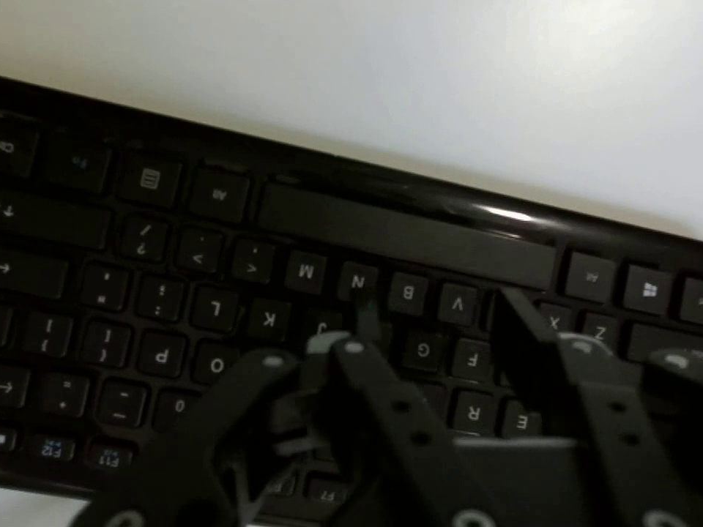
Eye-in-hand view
| the space bar near <332, 220> end-to-end length | 4 inches |
| depth at the space bar near <332, 220> | 8 inches |
| the space bar near <332, 220>–the keyboard near <107, 242> distance | 3 inches |
